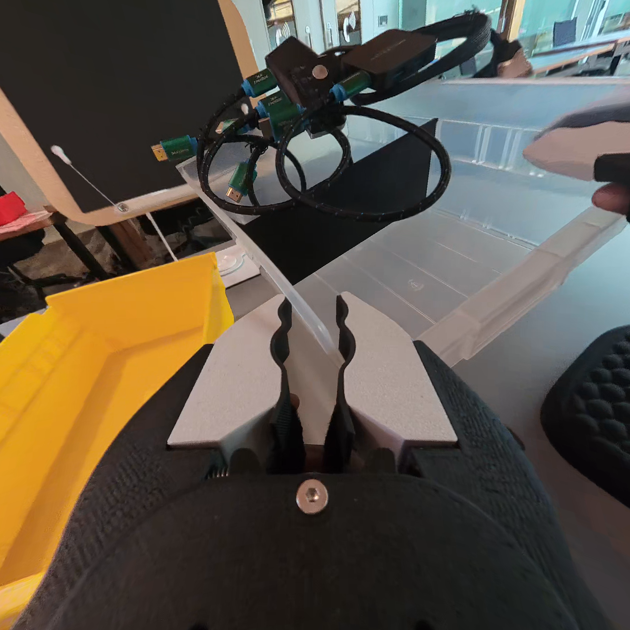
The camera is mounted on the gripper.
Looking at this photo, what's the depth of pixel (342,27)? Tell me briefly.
It's roughly 3898mm from the lens.
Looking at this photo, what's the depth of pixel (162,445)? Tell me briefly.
It's roughly 62mm from the lens.
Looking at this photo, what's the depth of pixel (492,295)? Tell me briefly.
It's roughly 130mm from the lens.
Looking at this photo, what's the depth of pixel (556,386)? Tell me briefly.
It's roughly 228mm from the lens.
